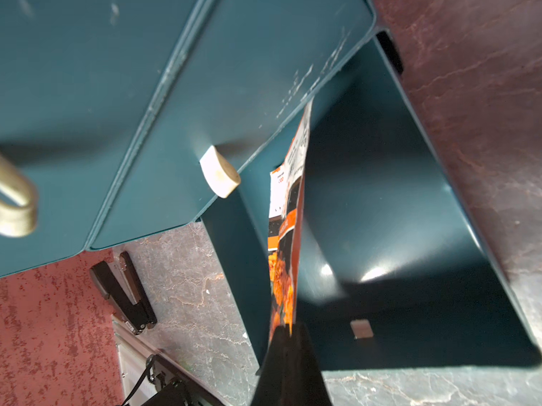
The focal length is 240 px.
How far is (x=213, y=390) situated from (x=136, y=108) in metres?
0.428

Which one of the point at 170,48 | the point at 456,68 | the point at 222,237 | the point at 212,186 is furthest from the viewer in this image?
the point at 222,237

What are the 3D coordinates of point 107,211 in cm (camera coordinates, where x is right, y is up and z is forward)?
(-8.0, -0.4, 12.4)

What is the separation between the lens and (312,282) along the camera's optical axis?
0.752ft

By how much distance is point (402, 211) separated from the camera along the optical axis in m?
0.171

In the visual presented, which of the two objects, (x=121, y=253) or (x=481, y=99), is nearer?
(x=481, y=99)

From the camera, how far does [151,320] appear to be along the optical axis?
0.472 m

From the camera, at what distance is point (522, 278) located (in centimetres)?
13.6

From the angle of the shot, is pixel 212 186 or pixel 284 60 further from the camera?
pixel 212 186

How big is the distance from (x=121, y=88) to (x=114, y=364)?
0.791 metres

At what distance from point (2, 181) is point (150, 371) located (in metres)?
0.555

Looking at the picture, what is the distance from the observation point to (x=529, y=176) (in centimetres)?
12.9

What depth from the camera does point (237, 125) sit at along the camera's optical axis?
11.4 cm

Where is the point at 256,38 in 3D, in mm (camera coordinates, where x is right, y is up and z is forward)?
(-4, 47, 75)

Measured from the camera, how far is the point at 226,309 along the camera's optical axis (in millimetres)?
331

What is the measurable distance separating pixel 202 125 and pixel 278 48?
0.132 feet

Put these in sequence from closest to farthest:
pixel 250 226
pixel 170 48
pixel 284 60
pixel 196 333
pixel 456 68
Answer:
pixel 170 48
pixel 284 60
pixel 456 68
pixel 250 226
pixel 196 333

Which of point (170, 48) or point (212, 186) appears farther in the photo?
point (212, 186)

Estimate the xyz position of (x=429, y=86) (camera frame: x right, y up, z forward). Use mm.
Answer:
(106, 73, 153)

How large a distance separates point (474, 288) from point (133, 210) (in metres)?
0.215

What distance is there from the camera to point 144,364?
0.545 metres

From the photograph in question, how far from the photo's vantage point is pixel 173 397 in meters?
0.405

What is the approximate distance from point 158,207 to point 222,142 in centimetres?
6.1
